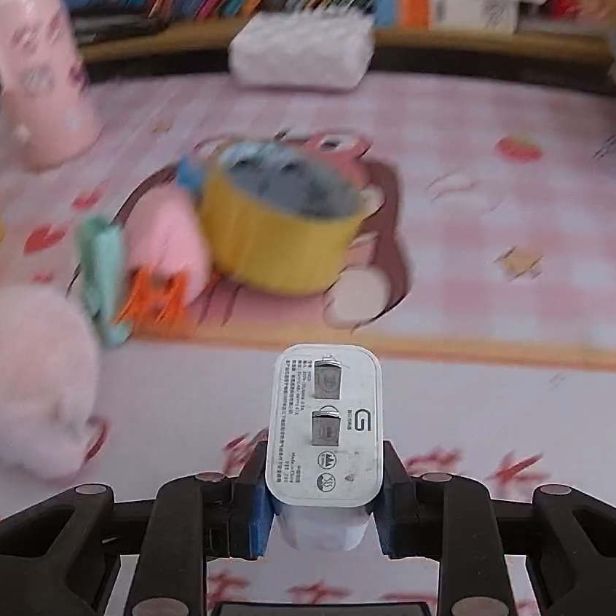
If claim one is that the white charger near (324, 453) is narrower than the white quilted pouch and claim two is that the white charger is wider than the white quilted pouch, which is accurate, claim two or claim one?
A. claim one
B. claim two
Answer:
A
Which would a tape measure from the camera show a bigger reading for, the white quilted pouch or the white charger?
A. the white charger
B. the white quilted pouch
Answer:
B
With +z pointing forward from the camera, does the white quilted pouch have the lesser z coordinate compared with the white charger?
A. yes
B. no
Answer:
B
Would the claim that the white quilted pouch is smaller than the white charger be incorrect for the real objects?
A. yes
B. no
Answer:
A
